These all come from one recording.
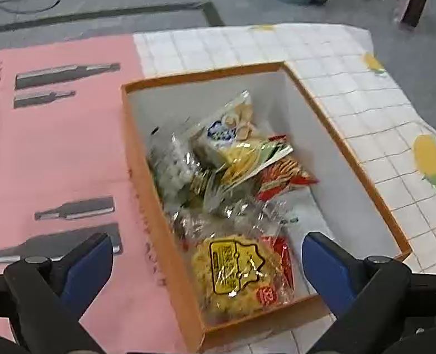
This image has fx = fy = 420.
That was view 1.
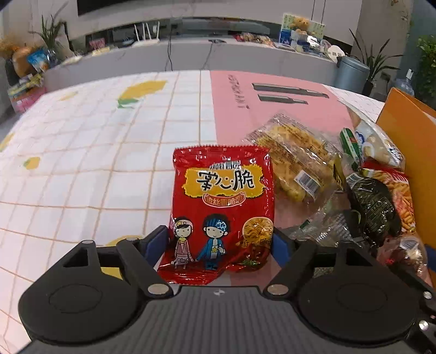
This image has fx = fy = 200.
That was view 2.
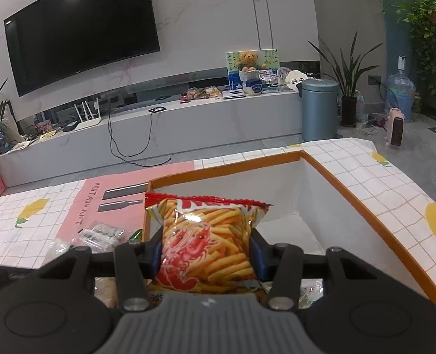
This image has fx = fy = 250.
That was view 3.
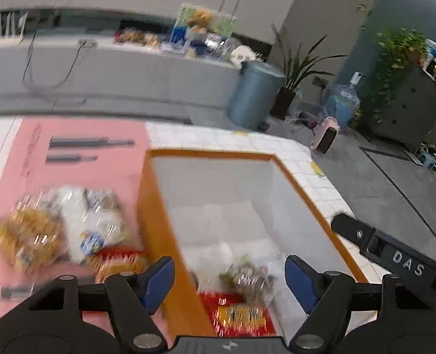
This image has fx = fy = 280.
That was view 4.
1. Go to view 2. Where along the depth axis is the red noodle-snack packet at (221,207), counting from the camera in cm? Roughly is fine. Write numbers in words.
Thirteen centimetres
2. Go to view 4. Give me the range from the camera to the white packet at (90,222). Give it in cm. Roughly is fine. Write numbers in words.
Twenty-nine centimetres
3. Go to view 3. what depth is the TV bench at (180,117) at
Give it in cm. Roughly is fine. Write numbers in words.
One hundred fifty-one centimetres
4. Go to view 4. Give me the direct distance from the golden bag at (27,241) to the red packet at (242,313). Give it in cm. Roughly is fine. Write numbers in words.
Twenty-eight centimetres
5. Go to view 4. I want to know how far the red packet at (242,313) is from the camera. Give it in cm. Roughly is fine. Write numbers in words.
Twenty-nine centimetres
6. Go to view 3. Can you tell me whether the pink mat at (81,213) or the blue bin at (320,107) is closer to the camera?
The pink mat
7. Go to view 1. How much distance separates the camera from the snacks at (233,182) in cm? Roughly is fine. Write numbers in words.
Forty-eight centimetres
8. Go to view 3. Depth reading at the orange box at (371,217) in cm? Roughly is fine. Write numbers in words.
Nineteen centimetres
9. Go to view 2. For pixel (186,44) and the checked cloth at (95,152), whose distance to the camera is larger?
Pixel (186,44)
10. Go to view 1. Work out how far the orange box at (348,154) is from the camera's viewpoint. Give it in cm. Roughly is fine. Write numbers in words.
Forty-two centimetres
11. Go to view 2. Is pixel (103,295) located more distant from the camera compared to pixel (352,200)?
No
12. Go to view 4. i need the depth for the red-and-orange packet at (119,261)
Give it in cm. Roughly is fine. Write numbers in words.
Twenty-nine centimetres
